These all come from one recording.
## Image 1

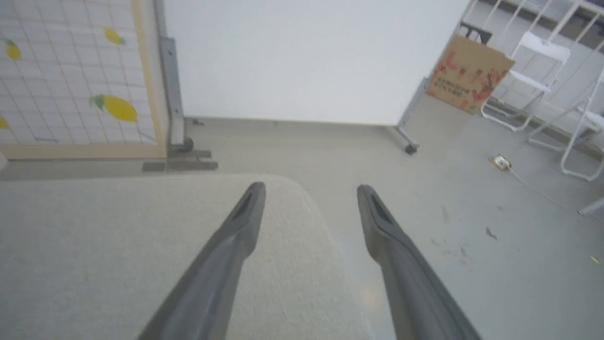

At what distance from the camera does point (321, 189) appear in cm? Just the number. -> 99.9
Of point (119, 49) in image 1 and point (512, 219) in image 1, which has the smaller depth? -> point (119, 49) in image 1
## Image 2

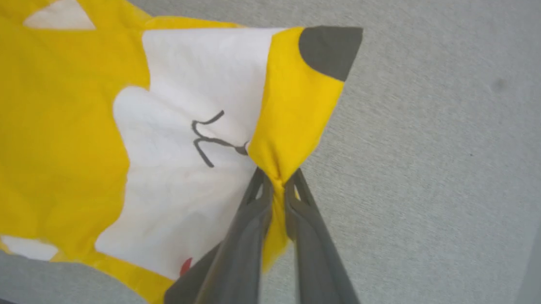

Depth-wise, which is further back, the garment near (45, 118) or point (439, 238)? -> point (439, 238)
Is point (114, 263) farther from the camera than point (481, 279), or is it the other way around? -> point (481, 279)
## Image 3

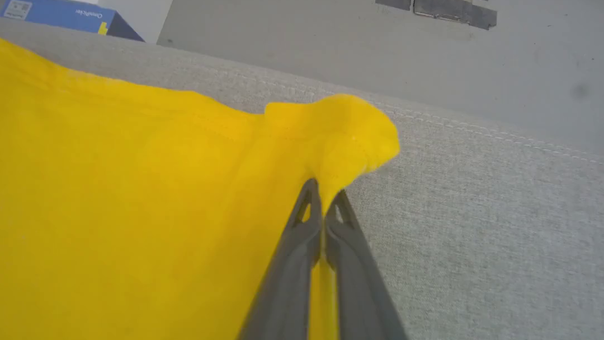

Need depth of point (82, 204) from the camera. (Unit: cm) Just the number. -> 16.8
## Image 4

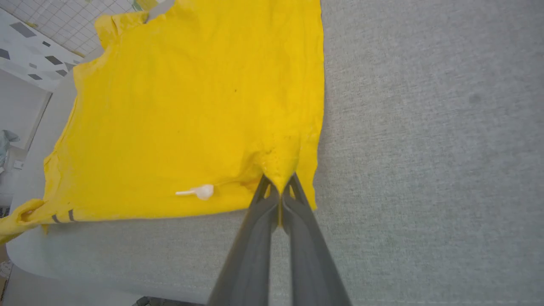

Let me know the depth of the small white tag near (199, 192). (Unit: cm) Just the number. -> 18.4
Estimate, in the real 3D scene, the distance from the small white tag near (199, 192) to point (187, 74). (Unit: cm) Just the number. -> 14.3
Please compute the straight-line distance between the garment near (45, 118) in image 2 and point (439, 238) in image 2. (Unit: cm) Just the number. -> 30.1
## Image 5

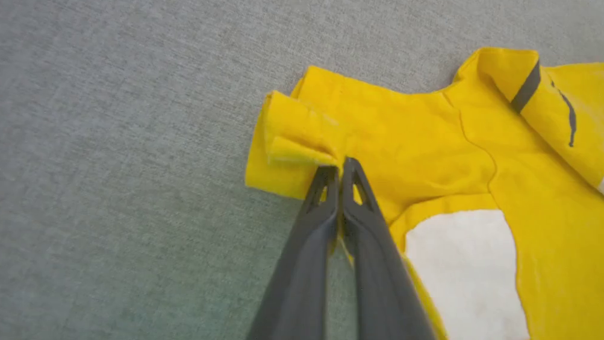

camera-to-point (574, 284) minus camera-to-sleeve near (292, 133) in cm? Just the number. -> 3.8
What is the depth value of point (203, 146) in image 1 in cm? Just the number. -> 104.6
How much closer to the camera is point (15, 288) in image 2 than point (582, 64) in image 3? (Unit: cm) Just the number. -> 41.7
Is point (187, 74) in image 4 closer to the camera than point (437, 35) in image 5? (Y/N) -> N
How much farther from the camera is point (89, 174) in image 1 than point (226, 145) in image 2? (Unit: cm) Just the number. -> 64.5
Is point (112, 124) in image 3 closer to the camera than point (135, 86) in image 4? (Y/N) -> Y
